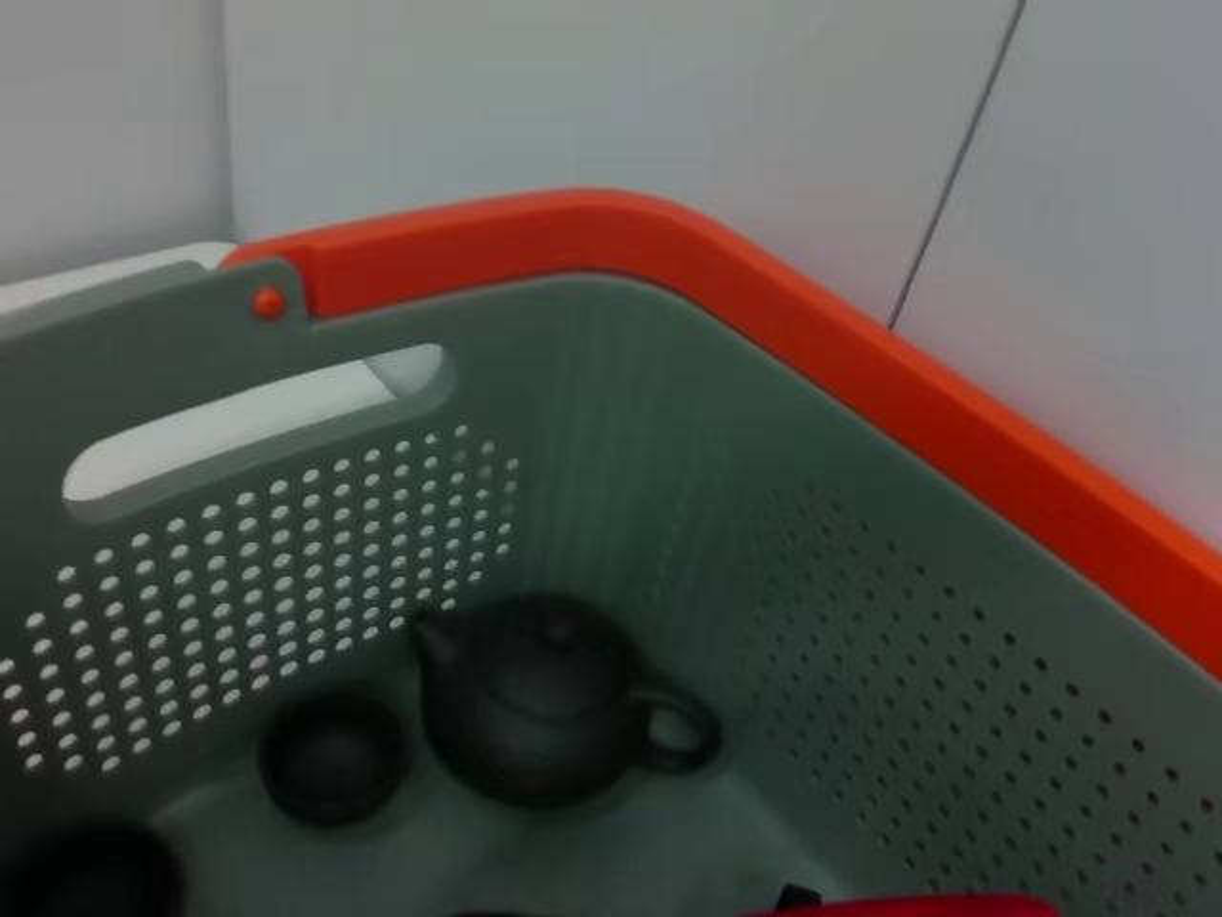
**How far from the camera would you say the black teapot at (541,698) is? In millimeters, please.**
It's roughly 388 mm from the lens.

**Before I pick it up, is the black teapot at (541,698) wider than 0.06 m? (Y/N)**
Y

